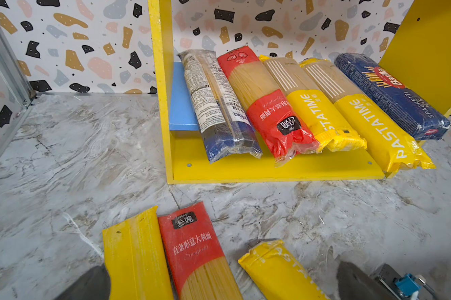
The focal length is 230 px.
Operator: To move the plain yellow pack at (395, 150) off the picture by the shortest route, should it be slid left or right?
Robot: right
Operator: From the wrist camera's view, which side of the red spaghetti pack at (288, 138) faces toward the gripper: right or left?
Robot: left
Operator: For the red spaghetti pack at (288, 138) to have a larger x coordinate than the plain yellow pack at (395, 150), which way must the x-axis increase across the image: right or left?
Robot: left
